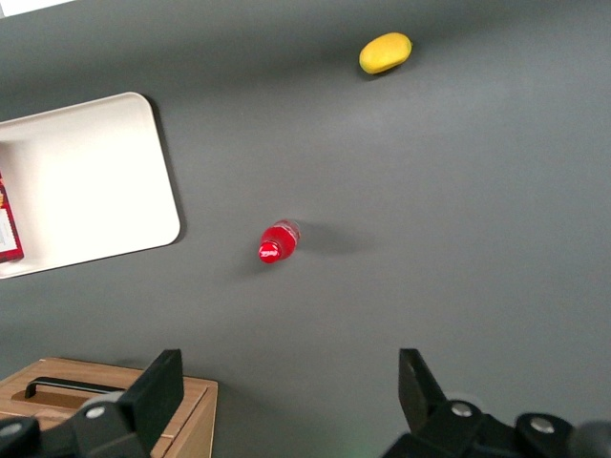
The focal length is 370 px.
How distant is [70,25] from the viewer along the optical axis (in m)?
0.616

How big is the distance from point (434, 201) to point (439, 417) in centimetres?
58.0

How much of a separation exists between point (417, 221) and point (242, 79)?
15.16 inches

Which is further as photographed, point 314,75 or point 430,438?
point 314,75

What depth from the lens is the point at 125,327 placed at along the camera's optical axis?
0.679 m

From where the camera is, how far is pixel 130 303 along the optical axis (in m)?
0.673

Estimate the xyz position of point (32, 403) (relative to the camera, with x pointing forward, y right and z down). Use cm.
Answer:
(54.6, -41.5, 26.1)

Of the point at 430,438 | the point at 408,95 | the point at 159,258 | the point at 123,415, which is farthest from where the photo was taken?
the point at 159,258

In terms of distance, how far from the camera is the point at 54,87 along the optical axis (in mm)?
630

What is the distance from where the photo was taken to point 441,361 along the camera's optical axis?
26.29 inches

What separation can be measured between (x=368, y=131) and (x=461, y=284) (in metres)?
0.315

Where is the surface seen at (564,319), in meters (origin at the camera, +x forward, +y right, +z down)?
(0.652, 0.456, 0.161)

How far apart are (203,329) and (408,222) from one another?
1.366ft

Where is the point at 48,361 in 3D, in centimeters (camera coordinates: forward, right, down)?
(67.2, -48.3, 24.4)

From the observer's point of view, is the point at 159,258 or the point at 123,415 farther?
the point at 159,258

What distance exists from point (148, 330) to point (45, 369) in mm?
181

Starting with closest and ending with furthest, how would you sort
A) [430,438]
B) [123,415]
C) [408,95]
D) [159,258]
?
[430,438]
[123,415]
[408,95]
[159,258]

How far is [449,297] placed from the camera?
2.144 feet

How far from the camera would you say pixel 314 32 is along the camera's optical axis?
1.991 ft

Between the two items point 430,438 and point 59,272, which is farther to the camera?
point 59,272

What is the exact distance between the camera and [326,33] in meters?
0.606

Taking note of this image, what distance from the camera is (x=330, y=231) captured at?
2.118 feet

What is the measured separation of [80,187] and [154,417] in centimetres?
65.6
